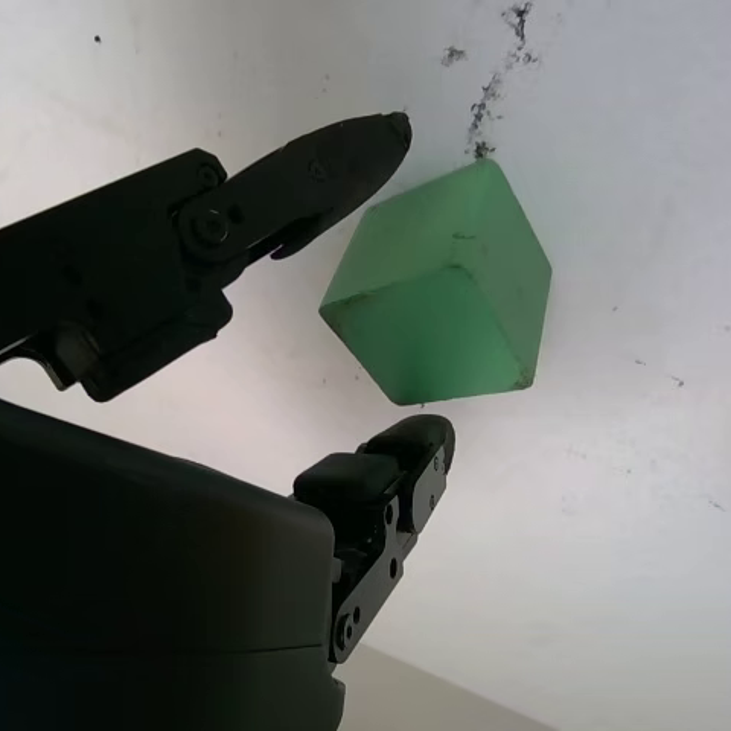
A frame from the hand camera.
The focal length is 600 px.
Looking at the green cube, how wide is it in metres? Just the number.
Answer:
0.068
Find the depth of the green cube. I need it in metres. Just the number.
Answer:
0.153
